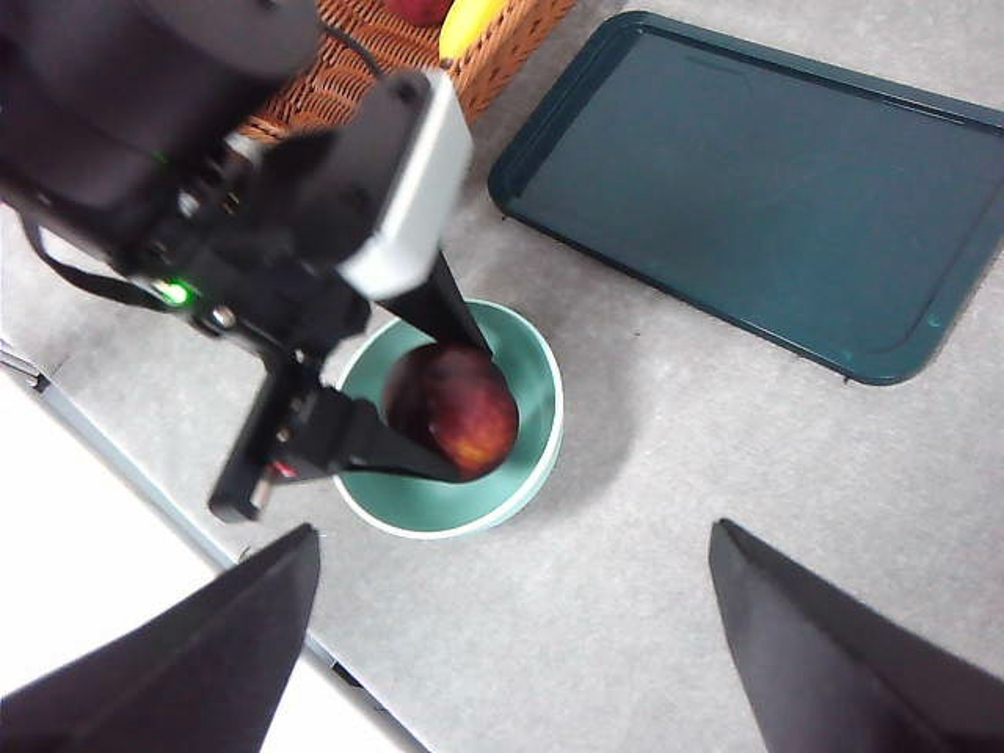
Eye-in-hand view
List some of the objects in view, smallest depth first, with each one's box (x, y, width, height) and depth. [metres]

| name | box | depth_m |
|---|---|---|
| mint green bowl | [334, 301, 229, 239] | 0.336 |
| dark green tray | [489, 13, 515, 371] | 0.366 |
| brown wicker basket | [245, 0, 331, 140] | 0.518 |

